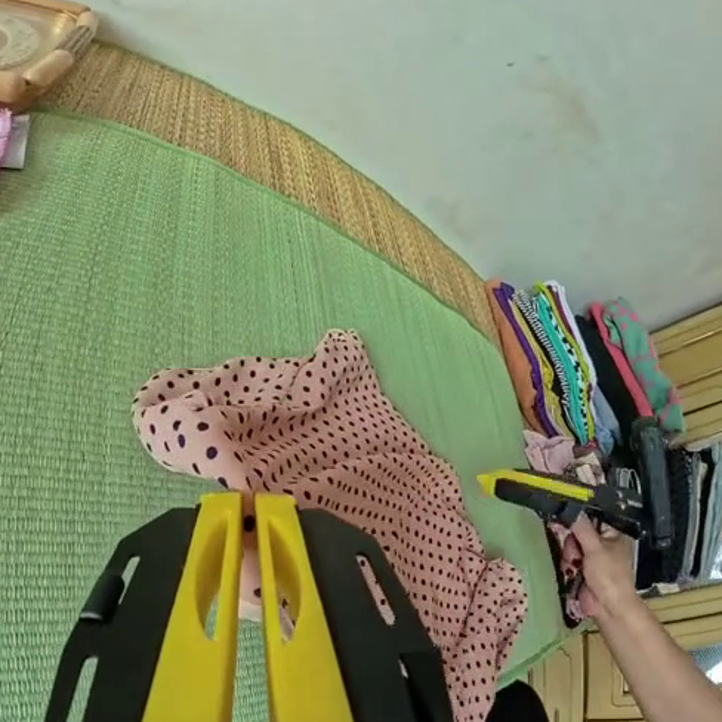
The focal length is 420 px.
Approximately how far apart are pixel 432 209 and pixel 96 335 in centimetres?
105.3

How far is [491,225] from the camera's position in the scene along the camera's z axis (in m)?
1.288

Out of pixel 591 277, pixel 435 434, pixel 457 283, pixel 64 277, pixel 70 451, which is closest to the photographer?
pixel 70 451

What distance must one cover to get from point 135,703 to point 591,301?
1940mm

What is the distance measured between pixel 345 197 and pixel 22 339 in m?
0.743

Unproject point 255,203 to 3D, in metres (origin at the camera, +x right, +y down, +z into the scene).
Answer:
(-0.150, -0.254, 0.641)

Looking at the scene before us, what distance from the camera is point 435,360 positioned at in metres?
0.855

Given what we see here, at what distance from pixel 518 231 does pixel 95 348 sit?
129.5cm

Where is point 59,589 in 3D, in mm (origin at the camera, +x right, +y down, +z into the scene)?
(-213, 151, 208)

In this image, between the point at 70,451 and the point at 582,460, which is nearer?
the point at 70,451

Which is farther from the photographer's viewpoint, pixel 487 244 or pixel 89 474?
pixel 487 244

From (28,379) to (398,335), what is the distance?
60.6 centimetres

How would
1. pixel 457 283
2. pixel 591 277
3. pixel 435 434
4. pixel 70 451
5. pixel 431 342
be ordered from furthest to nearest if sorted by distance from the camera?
pixel 591 277, pixel 457 283, pixel 431 342, pixel 435 434, pixel 70 451

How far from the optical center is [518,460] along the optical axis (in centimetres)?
101.6

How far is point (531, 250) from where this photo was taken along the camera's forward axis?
140.1cm

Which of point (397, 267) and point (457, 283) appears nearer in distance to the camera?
point (397, 267)

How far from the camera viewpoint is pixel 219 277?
50.0cm

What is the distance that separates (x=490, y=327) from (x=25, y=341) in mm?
1219

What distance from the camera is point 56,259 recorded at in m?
0.346

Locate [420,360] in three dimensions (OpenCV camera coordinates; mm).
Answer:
(111, -4, 798)

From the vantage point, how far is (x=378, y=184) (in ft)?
3.598

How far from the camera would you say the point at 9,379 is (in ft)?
0.848

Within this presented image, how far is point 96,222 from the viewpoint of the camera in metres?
0.405
